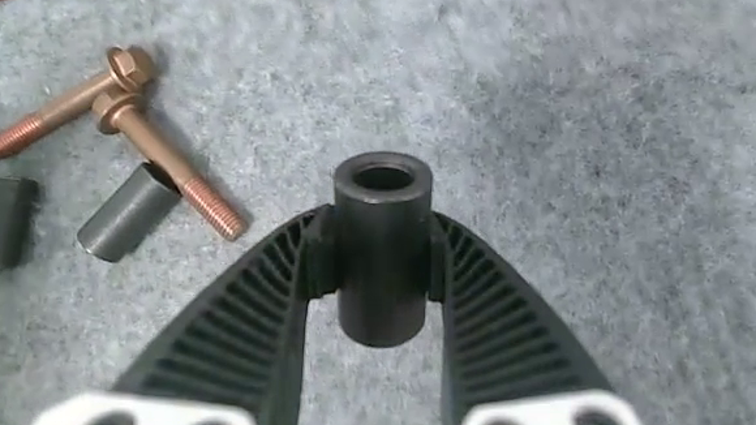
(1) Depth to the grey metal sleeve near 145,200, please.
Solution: Looks like 21.0 cm.
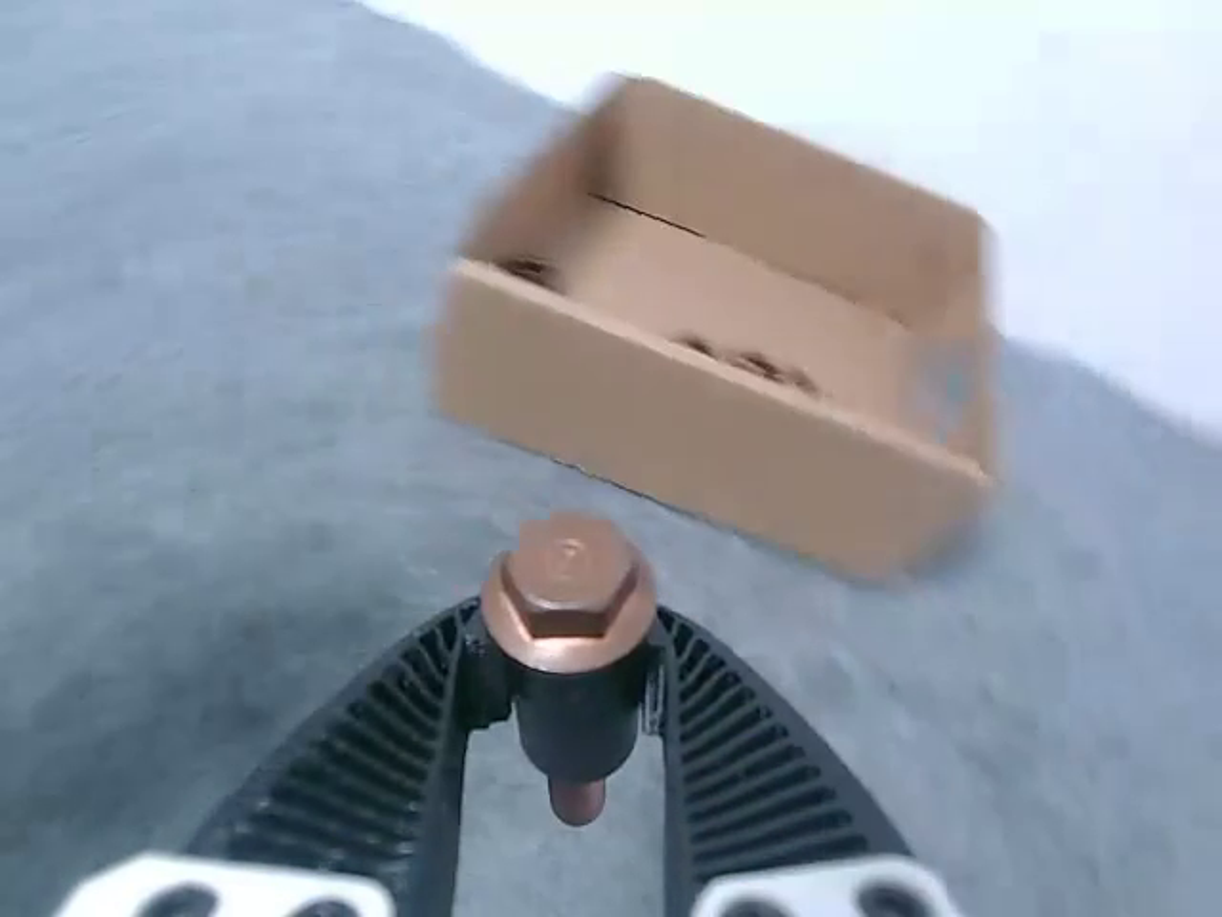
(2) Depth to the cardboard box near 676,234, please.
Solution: Looks like 44.1 cm.
